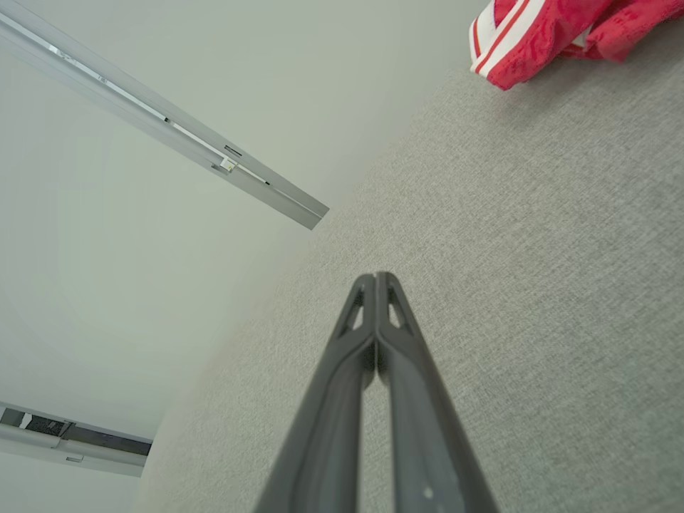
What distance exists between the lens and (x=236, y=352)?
18.02 inches

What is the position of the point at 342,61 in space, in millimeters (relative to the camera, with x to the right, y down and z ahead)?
(1, -368, 659)

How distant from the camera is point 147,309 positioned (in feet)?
3.041

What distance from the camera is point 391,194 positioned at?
0.321 meters

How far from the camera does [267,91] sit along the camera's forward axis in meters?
0.678

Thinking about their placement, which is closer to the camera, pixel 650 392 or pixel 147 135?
pixel 650 392

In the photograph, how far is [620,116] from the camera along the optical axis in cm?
16.9

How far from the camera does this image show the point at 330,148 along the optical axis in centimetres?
75.0

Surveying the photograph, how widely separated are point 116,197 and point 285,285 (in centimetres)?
55.1

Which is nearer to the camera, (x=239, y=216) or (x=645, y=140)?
(x=645, y=140)

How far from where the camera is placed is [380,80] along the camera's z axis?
2.238 feet

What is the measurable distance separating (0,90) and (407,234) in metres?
0.808

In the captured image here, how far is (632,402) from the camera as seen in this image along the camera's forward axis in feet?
0.384

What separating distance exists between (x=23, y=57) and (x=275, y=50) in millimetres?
429

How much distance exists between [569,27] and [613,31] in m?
0.025

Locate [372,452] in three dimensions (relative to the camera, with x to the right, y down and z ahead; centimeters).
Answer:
(1.7, 11.2, 19.8)

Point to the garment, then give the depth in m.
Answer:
(548, 32), 0.180 m
